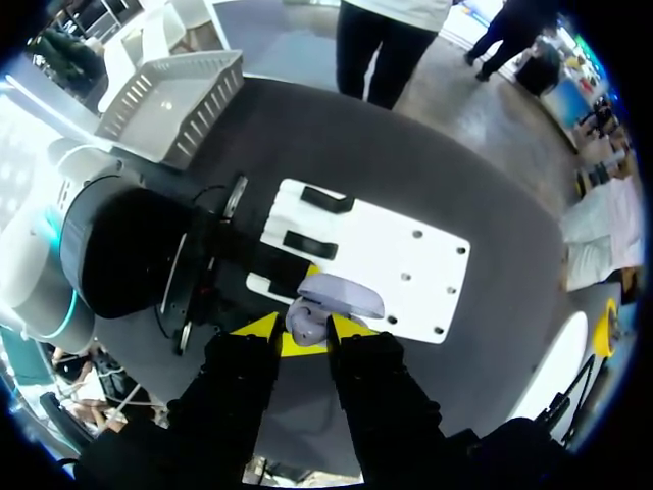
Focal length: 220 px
Q1. Relative to the point at [161, 120], how far back does the point at [451, 103] sit? Use a full sentence.
A1. Taking the point at [161, 120] as the reference, the point at [451, 103] is farther away by 0.75 m.

Q2. How far does the camera sit from the flat white rectangular board near [408, 255]? Use a full sentence.
A2. The z-distance from the camera to the flat white rectangular board near [408, 255] is 0.27 m.

Q3. How much distance separates the camera from the point at [297, 370]? Use a full sentence.
A3. From where the picture was taken, the point at [297, 370] is about 0.26 m away.

